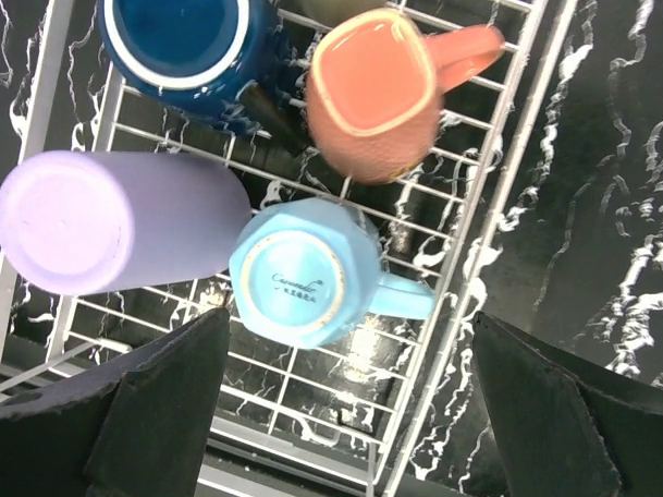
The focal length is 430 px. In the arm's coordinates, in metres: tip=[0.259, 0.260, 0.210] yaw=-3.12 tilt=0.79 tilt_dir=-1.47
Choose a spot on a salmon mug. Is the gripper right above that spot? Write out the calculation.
Salmon mug: pixel (381, 76)
Going straight down, the gripper lands at: (356, 300)
Offset right in the picture ≈ 0.011 m
Offset up in the picture ≈ 0.098 m
Picture right, in the arm's axes = (cos(yaw), sin(yaw)) = (cos(-3.12), sin(-3.12)) = (-1.000, -0.022)
Picture up, in the arm's axes = (-sin(yaw), cos(yaw)) = (0.022, -1.000)
Move = offset right × picture right + offset up × picture up = 0.011 × (-1.000, -0.022) + 0.098 × (0.022, -1.000) = (-0.009, -0.098) m
Target = tip + move = (0.259, 0.260) + (-0.009, -0.098) = (0.250, 0.162) m
Distance to move = √((-0.009)² + (-0.098)²) = 0.098 m
Lined up (within 0.02 m)? 0.098 ≥ 0.02, so no
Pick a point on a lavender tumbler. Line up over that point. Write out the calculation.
Lavender tumbler: pixel (95, 222)
Going straight down, the gripper lands at: (356, 300)
Offset right in the picture ≈ -0.105 m
Offset up in the picture ≈ 0.035 m
Picture right, in the arm's axes = (cos(yaw), sin(yaw)) = (cos(-3.12), sin(-3.12)) = (-1.000, -0.022)
Picture up, in the arm's axes = (-sin(yaw), cos(yaw)) = (0.022, -1.000)
Move = offset right × picture right + offset up × picture up = -0.105 × (-1.000, -0.022) + 0.035 × (0.022, -1.000) = (0.106, -0.033) m
Target = tip + move = (0.259, 0.260) + (0.106, -0.033) = (0.365, 0.227) m
Distance to move = √(0.106² + (-0.033)²) = 0.111 m
Lined up before moving (within 0.02 m)? 0.111 ≥ 0.02, so no
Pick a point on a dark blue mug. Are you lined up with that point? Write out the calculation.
Dark blue mug: pixel (213, 59)
Going straight down, the gripper lands at: (356, 300)
Offset right in the picture ≈ -0.070 m
Offset up in the picture ≈ 0.114 m
Picture right, in the arm's axes = (cos(yaw), sin(yaw)) = (cos(-3.12), sin(-3.12)) = (-1.000, -0.022)
Picture up, in the arm's axes = (-sin(yaw), cos(yaw)) = (0.022, -1.000)
Move = offset right × picture right + offset up × picture up = -0.070 × (-1.000, -0.022) + 0.114 × (0.022, -1.000) = (0.073, -0.112) m
Target = tip + move = (0.259, 0.260) + (0.073, -0.112) = (0.332, 0.148) m
Distance to move = √(0.073² + (-0.112)²) = 0.134 m
Lined up (within 0.02 m)? 0.134 ≥ 0.02, so no
